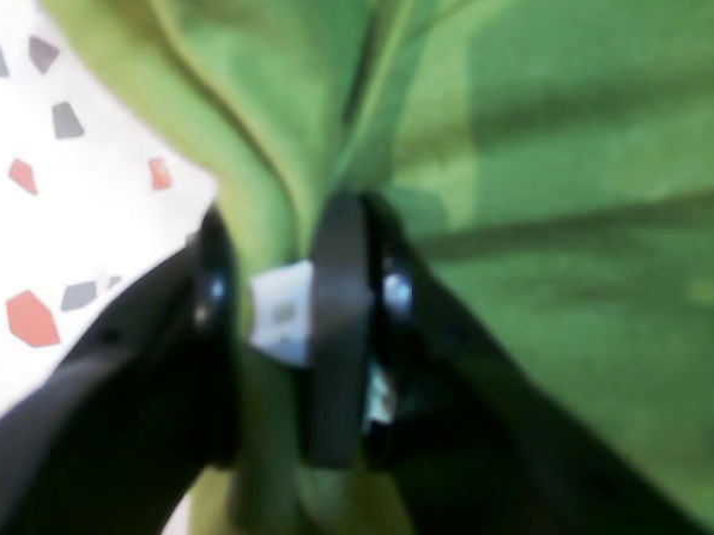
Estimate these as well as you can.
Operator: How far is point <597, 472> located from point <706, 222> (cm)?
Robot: around 7.1 centimetres
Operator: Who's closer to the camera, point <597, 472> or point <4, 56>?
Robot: point <597, 472>
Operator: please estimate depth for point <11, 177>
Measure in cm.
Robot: around 12.6 centimetres
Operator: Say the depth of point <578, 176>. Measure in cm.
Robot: around 11.8 centimetres
